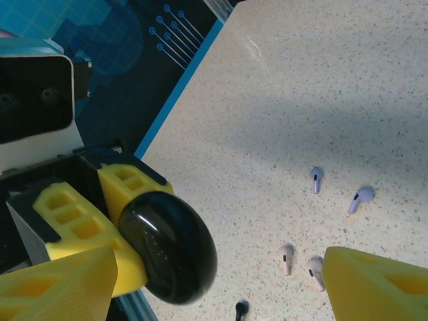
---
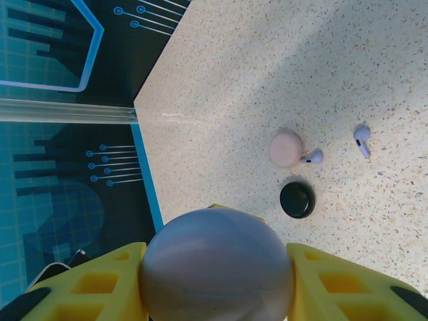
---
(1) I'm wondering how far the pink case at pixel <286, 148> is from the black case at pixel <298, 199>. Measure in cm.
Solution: 6.8
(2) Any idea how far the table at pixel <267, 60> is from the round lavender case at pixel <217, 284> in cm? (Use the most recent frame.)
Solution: 36.8
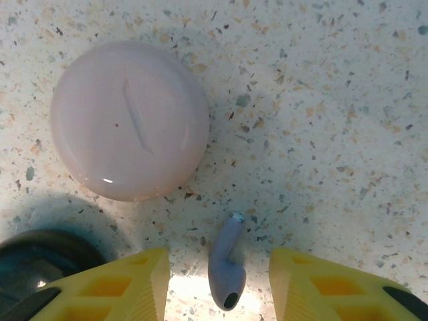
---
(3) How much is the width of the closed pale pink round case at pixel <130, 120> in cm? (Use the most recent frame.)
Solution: 4.9
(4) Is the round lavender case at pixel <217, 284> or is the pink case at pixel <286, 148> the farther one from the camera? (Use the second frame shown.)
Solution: pink case
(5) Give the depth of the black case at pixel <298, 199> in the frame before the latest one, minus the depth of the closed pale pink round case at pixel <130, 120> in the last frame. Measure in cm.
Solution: 26.1
